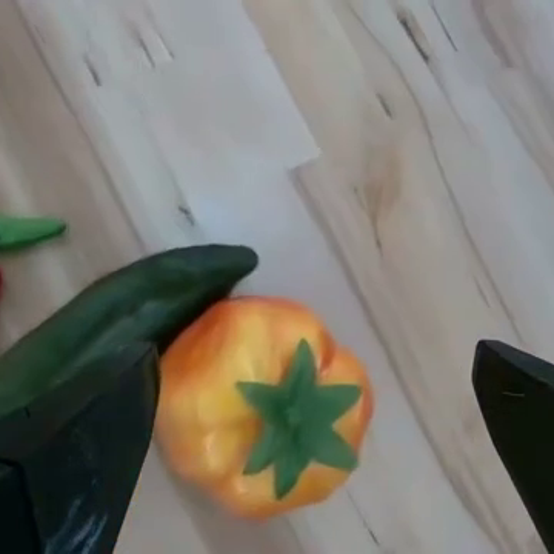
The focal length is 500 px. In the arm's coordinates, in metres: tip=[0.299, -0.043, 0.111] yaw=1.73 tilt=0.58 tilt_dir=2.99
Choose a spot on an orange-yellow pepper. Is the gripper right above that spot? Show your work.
Orange-yellow pepper: at (265, 407)
Where the gripper would land: (273, 368)
Offset right in the picture ≈ -0.003 m
Offset up in the picture ≈ -0.012 m
Picture right, in the arm's axes = (cos(yaw), sin(yaw)) = (cos(1.73), sin(1.73)) = (-0.159, 0.987)
Picture up, in the arm's axes = (-sin(yaw), cos(yaw)) = (-0.987, -0.159)
Move = offset right · picture right + offset up · picture up = -0.003 · (-0.159, 0.987) + (-0.012) · (-0.987, -0.159) = (0.012, -0.001) m
New position = tip + move = (0.299, -0.043) + (0.012, -0.001) = (0.311, -0.044) m
Distance to move = √(0.012² + (-0.001)²) = 0.012 m
Lined up (within 0.02 m)? 0.012 < 0.02, so yes
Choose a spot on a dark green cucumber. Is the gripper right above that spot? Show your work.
Dark green cucumber: at (88, 330)
Where the gripper would land: (273, 368)
Offset right in the picture ≈ -0.065 m
Offset up in the picture ≈ 0.014 m
Picture right, in the arm's axes = (cos(yaw), sin(yaw)) = (cos(1.73), sin(1.73)) = (-0.159, 0.987)
Picture up, in the arm's axes = (-sin(yaw), cos(yaw)) = (-0.987, -0.159)
Move = offset right · picture right + offset up · picture up = -0.065 · (-0.159, 0.987) + 0.014 · (-0.987, -0.159) = (-0.003, -0.066) m
New position = tip + move = (0.299, -0.043) + (-0.003, -0.066) = (0.296, -0.109) m
Distance to move = √((-0.003)² + (-0.066)²) = 0.066 m
Lined up (within 0.02 m)? 0.066 ≥ 0.02, so no
